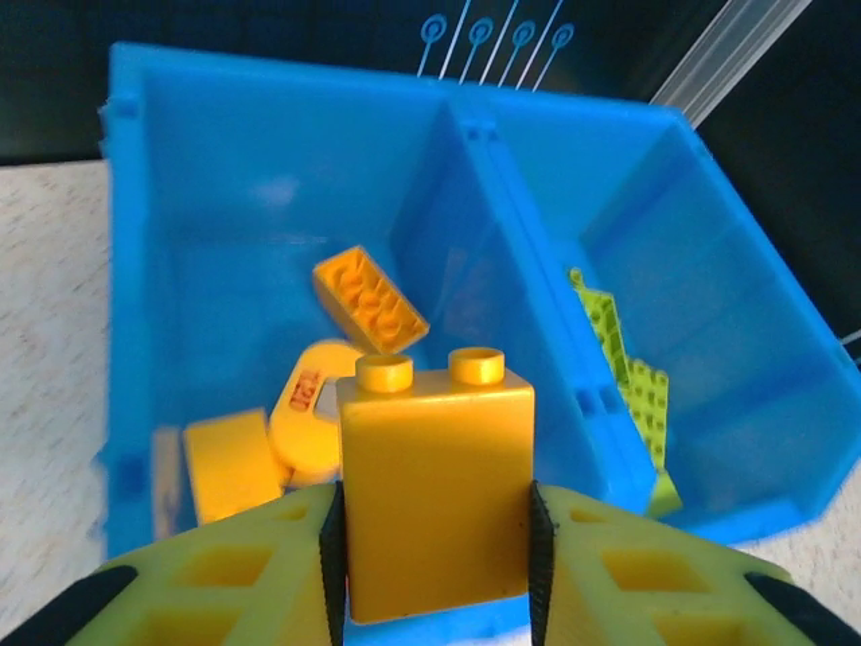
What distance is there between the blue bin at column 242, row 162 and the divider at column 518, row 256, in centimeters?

14.2 centimeters

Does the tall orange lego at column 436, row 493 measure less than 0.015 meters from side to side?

No

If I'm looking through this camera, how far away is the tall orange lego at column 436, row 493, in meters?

It's about 0.086 meters away.

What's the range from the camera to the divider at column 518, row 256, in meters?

Its depth is about 0.215 meters.

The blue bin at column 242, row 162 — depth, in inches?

I'd estimate 10.0 inches.

